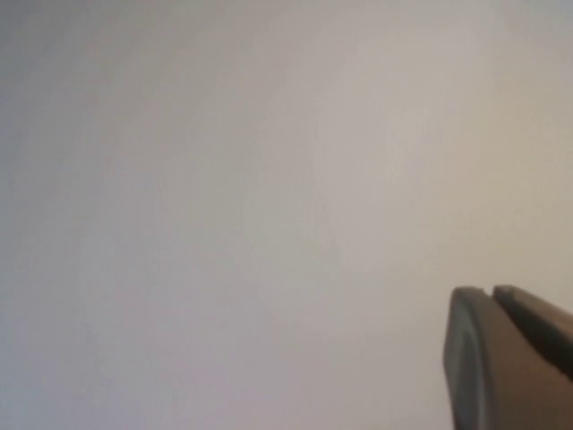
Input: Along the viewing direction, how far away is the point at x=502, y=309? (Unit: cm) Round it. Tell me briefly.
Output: About 10 centimetres from the camera.
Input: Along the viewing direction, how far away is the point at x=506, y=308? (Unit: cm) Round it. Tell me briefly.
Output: About 10 centimetres from the camera.
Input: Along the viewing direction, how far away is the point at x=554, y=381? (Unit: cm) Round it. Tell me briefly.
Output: About 8 centimetres from the camera.
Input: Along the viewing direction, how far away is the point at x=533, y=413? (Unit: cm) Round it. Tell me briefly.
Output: About 7 centimetres from the camera.
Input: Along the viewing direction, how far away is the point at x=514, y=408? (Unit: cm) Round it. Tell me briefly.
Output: About 7 centimetres from the camera.
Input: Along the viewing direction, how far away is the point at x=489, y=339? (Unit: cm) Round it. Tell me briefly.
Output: About 9 centimetres from the camera.
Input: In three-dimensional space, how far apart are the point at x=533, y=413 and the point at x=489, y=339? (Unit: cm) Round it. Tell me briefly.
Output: It's about 2 centimetres.
